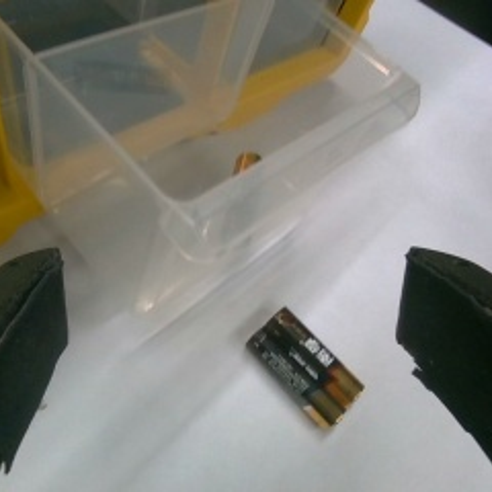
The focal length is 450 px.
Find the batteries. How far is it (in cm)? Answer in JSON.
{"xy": [308, 382], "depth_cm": 19.0}
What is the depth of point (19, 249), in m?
0.21
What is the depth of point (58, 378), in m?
0.18
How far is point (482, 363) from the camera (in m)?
0.07
